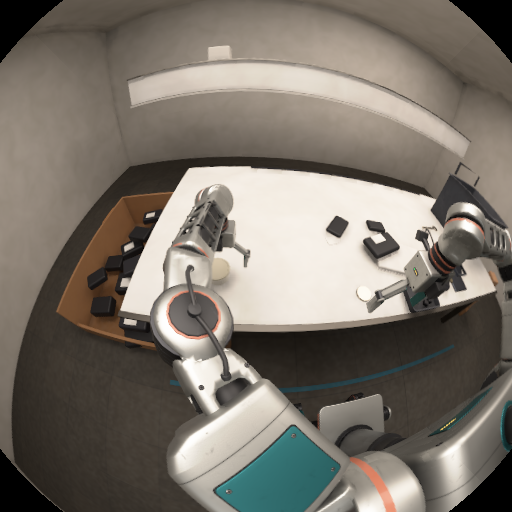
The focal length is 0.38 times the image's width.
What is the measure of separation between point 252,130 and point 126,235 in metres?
2.546

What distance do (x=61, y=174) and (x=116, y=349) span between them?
2425 mm

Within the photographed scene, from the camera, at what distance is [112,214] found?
1.517 meters

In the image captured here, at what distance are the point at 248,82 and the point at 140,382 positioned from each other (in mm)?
2417

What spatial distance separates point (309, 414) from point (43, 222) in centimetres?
334.1

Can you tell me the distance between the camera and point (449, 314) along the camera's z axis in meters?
1.159

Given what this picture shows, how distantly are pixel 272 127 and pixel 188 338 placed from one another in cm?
343.1

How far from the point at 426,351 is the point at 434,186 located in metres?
4.048

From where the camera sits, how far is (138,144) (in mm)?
2802

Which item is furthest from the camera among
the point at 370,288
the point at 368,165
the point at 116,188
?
the point at 368,165

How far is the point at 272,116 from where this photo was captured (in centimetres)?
258.8

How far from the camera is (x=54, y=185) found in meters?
1.400

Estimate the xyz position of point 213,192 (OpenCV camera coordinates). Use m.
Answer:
(-0.098, -0.146, 0.422)

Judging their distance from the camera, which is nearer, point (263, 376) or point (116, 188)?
point (263, 376)

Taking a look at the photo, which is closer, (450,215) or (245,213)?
(450,215)

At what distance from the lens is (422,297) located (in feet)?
1.140

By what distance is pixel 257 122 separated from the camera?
2.679 meters

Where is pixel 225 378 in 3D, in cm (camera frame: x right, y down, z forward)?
(-2.9, 11.8, 15.9)

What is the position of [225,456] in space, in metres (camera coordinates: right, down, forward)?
(-0.025, 0.165, 0.095)

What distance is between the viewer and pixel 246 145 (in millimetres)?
3017

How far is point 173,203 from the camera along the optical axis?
1062 mm

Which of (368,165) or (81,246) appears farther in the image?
(368,165)

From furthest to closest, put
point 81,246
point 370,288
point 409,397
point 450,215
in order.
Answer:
1. point 81,246
2. point 409,397
3. point 370,288
4. point 450,215
